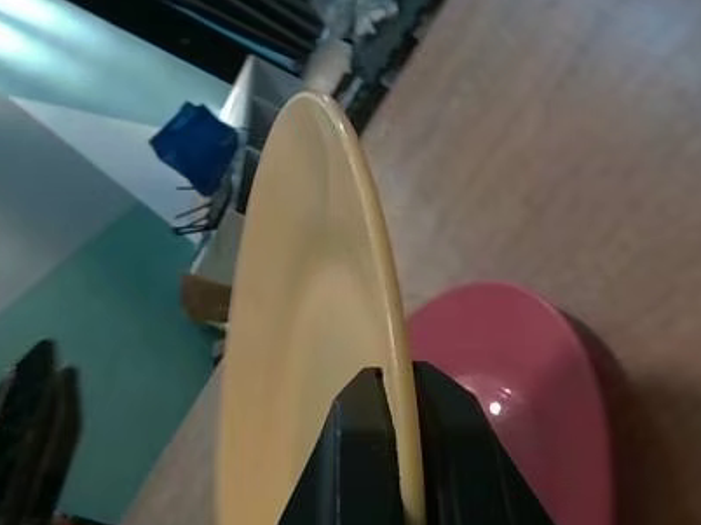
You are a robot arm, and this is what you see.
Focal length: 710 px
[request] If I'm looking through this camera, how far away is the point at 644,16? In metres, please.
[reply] 0.285 metres
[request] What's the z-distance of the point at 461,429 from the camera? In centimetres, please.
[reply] 8.1 centimetres
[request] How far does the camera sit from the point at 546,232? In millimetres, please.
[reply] 291 millimetres
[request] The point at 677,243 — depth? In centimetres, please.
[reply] 22.7 centimetres
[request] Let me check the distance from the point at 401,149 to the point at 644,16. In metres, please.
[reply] 0.210 metres
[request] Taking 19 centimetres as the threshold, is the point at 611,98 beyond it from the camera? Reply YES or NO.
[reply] YES
